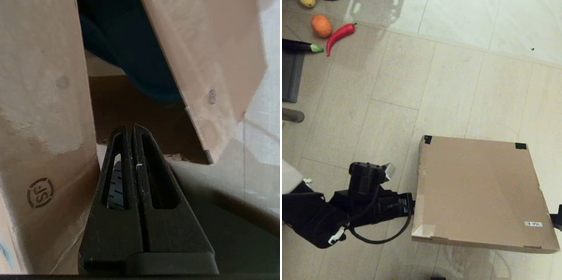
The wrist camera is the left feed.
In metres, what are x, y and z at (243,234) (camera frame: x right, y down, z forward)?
(0.170, 0.157, 0.437)

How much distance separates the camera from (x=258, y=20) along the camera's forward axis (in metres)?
0.216

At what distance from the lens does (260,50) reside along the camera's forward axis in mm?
226

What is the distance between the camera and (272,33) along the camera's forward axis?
0.708 feet

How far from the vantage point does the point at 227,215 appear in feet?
1.513

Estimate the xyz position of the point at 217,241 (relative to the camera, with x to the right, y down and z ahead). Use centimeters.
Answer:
(12.6, 16.8, 42.9)

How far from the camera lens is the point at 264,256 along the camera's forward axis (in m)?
0.413

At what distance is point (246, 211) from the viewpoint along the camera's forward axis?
437 mm

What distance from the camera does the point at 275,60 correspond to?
227 mm

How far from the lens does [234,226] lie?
1.472 feet

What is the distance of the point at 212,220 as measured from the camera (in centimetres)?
45.5
